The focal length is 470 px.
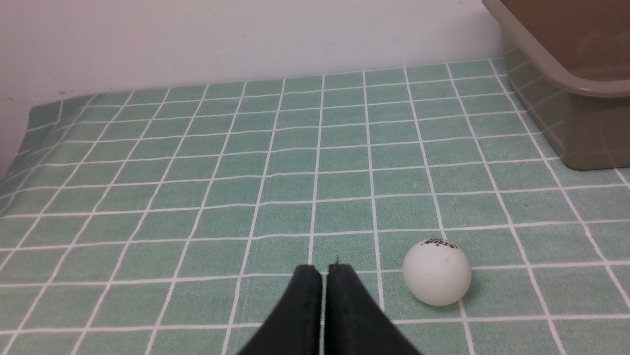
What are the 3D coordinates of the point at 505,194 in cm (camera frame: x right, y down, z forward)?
(14.4, 1.3, 35.9)

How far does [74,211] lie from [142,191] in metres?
0.053

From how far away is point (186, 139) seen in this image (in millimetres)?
453

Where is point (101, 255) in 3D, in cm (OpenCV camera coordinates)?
(-15.3, 5.5, 33.7)

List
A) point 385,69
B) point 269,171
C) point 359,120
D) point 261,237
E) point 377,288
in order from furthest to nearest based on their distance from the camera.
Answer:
point 385,69, point 359,120, point 269,171, point 261,237, point 377,288

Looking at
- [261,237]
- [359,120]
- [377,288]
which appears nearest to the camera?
[377,288]

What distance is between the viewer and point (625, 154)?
0.357 metres

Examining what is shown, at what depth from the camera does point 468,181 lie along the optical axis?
1.223ft

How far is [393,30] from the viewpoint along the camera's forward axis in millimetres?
522

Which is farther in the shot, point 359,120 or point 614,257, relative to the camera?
point 359,120

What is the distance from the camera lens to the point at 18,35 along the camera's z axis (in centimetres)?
52.0

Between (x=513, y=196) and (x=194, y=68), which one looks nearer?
(x=513, y=196)

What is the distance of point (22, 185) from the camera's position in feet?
1.353

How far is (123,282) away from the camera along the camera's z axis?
31.4 centimetres

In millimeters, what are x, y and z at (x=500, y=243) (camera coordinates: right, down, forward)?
(126, 44, 320)

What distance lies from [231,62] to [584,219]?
0.388 meters

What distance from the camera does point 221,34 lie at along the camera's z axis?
522 millimetres

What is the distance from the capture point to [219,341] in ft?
0.896

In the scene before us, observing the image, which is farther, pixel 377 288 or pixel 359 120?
pixel 359 120

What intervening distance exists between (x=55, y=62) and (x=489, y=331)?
1.727 ft

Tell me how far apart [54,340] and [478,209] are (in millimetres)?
294

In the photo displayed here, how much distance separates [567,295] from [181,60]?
17.60 inches

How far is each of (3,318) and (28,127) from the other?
280 mm
